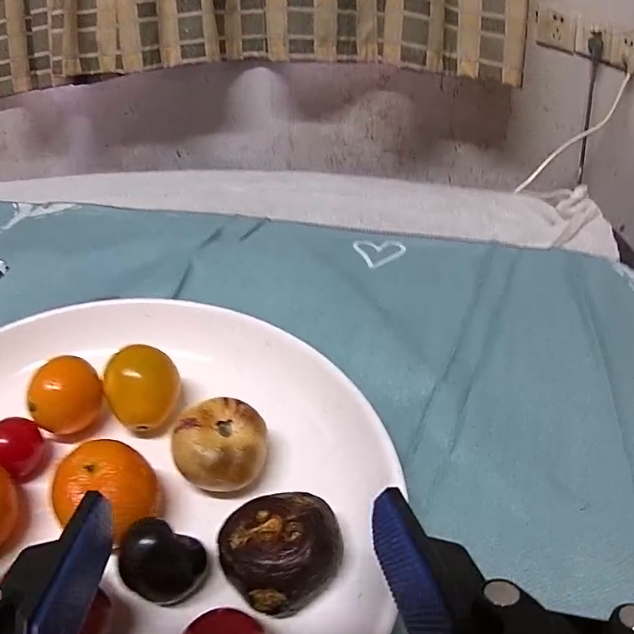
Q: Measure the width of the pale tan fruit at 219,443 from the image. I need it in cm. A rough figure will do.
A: 4 centimetres
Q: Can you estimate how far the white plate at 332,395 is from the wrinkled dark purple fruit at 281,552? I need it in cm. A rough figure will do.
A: 8 centimetres
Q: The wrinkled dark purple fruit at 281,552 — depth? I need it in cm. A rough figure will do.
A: 16 centimetres
